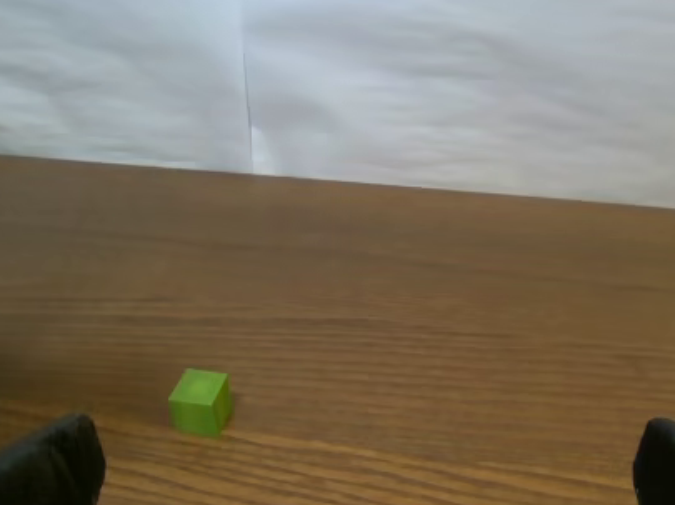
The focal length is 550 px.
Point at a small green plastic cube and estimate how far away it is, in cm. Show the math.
Pixel: (199, 399)
Edge pixels: (196, 432), (204, 370)
Span in pixels = sqrt((204 - 196)^2 + (432 - 370)^2) = 63 px
True span: about 3.5 cm
Depth = focal length * true span / span in pixels = 550 * 3.5 / 63 = 30.6 cm
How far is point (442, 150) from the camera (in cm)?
61.3
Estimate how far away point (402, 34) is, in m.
0.56
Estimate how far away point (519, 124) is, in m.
0.58
